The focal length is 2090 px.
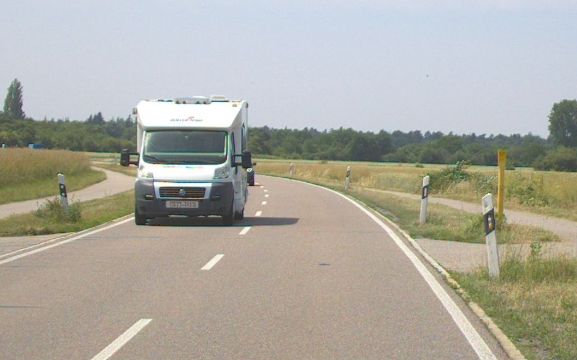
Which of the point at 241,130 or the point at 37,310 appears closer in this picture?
the point at 37,310

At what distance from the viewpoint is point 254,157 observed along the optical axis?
45.9 m

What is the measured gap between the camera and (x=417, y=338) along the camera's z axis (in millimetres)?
16991

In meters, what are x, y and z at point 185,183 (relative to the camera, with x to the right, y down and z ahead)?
(-2.16, 0.07, 44.08)

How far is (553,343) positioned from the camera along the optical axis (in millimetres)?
16827

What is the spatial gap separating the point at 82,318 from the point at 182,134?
30681mm

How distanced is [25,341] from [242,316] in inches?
115

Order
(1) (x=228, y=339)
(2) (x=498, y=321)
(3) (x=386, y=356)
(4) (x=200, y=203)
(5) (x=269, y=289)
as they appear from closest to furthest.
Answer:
1. (3) (x=386, y=356)
2. (1) (x=228, y=339)
3. (2) (x=498, y=321)
4. (5) (x=269, y=289)
5. (4) (x=200, y=203)

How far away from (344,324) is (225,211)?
1023 inches

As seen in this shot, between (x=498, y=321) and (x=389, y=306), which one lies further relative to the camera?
(x=389, y=306)

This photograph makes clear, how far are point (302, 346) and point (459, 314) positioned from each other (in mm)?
3661

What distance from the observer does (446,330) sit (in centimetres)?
1768

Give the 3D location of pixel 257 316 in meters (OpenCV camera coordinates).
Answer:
(-0.29, 1.23, 19.00)

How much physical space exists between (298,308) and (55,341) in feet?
12.4

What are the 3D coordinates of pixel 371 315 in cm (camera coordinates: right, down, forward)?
(76, 124, 1914)

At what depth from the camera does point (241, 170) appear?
44.5m

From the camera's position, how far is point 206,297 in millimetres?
21591

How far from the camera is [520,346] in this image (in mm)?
16684

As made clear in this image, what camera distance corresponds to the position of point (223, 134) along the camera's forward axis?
47.5 m

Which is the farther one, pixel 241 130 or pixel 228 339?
pixel 241 130

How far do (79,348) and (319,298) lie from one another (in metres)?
5.62

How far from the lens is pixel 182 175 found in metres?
44.3

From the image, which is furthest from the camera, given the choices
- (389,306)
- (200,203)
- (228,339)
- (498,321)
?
(200,203)
